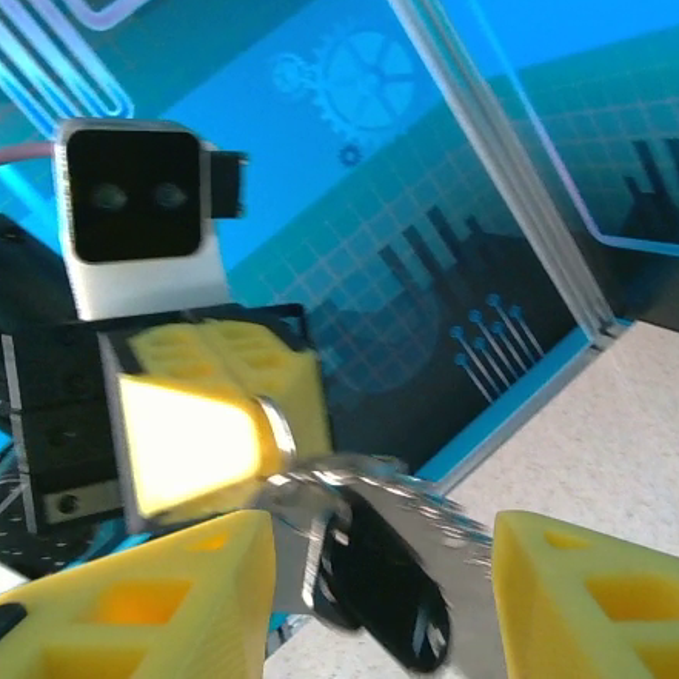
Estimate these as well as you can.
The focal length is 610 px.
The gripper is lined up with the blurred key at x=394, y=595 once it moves 0.003 m right and 0.040 m down.
